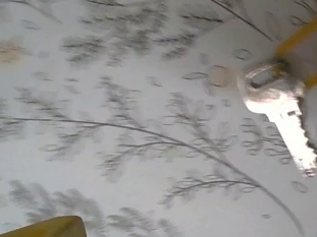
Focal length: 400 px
Calculate the distance from the yellow-tagged key seen at [286, 109] to pixel [111, 117]. In mm, please. 77 millimeters.
is the yellow-tagged key seen at [286, 109] closer than 100 millimeters to the camera
True or false? False.
Tell me the distance from the viewpoint to pixel [268, 161]. In mm, please. 168 millimeters.
Is pixel [259, 62] less than 320 millimeters from the camera? True or false? True.
Is distance camera to pixel [205, 199] smaller than 92 millimeters? True or false? False.
Looking from the camera, how much further away is pixel [111, 117] than pixel [316, 87], in mm? 25 millimeters.
